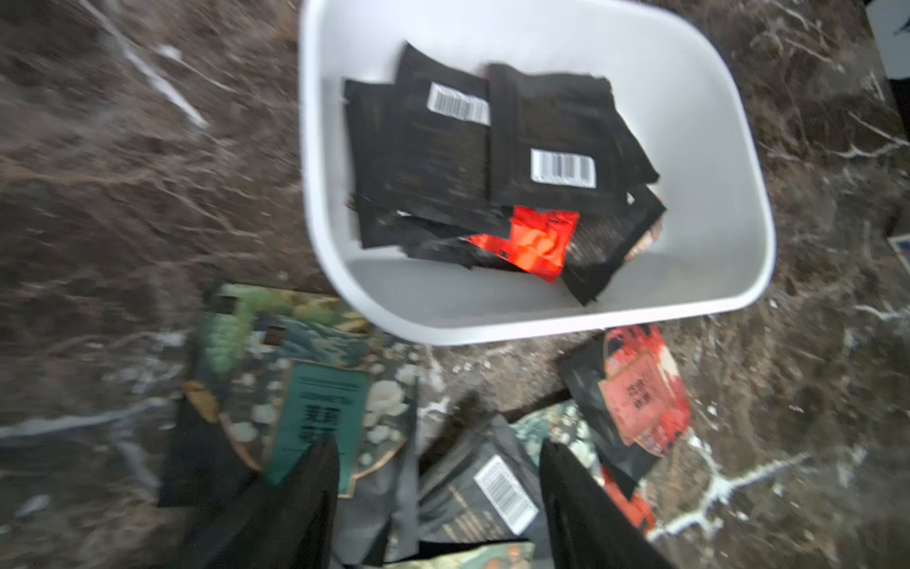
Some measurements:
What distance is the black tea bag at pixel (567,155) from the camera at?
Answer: Depth: 16.9 cm.
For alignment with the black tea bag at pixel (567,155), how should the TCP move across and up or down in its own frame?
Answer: Go 6.4 cm right and 6.5 cm up.
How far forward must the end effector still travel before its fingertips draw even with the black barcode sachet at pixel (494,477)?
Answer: 4.3 cm along the approach axis.
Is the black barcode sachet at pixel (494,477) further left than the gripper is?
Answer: no
